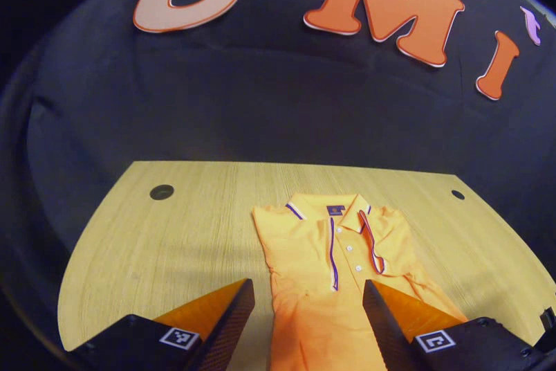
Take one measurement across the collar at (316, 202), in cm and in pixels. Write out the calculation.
Physical size ≈ 13.5 cm
Edges: (292, 197), (358, 213)
Size in the image = √((358 − 292)² + (213 − 197)²) = 68 px
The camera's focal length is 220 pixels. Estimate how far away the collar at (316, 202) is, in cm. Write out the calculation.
Depth = focal length × physical size / size in the image = 220 × 13.5 / 68 = 43.7 cm
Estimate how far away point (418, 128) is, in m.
0.553
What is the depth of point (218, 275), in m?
0.274
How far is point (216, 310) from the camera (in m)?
0.098
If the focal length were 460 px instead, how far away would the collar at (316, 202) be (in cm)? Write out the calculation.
Depth = focal length × physical size / size in the image = 460 × 13.5 / 68 = 91.3 cm
